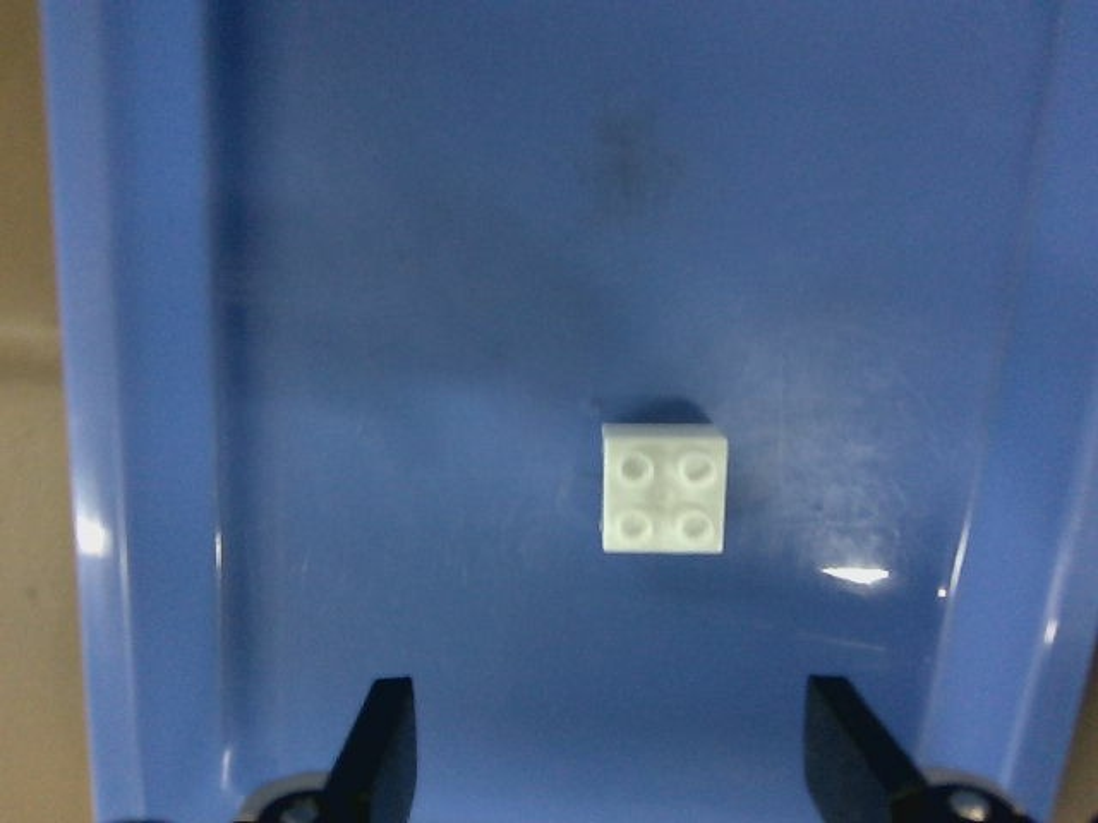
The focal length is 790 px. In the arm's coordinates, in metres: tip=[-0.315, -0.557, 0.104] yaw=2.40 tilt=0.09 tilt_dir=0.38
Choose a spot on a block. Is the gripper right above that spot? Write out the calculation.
Block: at (664, 472)
Going straight down, the gripper lands at: (605, 552)
Gap right in the picture ≈ 0.017 m
Gap up in the picture ≈ 0.025 m
Picture right, in the arm's axes = (cos(yaw), sin(yaw)) = (cos(2.40), sin(2.40)) = (-0.737, 0.675)
Picture up, in the arm's axes = (-sin(yaw), cos(yaw)) = (-0.675, -0.737)
Move = gap right × picture right + gap up × picture up = 0.017 × (-0.737, 0.675) + 0.025 × (-0.675, -0.737) = (-0.029, -0.007) m
New position = tip + move = (-0.315, -0.557) + (-0.029, -0.007) = (-0.344, -0.564) m
Distance to move = √((-0.029)² + (-0.007)²) = 0.030 m
Lined up (within 0.02 m)? 0.030 ≥ 0.02, so no
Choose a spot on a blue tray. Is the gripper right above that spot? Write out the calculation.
Blue tray: at (383, 247)
Going straight down, the gripper lands at: (605, 552)
Gap right in the picture ≈ -0.065 m
Gap up in the picture ≈ 0.092 m
Picture right, in the arm's axes = (cos(yaw), sin(yaw)) = (cos(2.40), sin(2.40)) = (-0.737, 0.675)
Picture up, in the arm's axes = (-sin(yaw), cos(yaw)) = (-0.675, -0.737)
Move = gap right × picture right + gap up × picture up = -0.065 × (-0.737, 0.675) + 0.092 × (-0.675, -0.737) = (-0.014, -0.112) m
New position = tip + move = (-0.315, -0.557) + (-0.014, -0.112) = (-0.329, -0.669) m
Distance to move = √((-0.014)² + (-0.112)²) = 0.113 m
Lined up (within 0.02 m)? 0.113 ≥ 0.02, so no
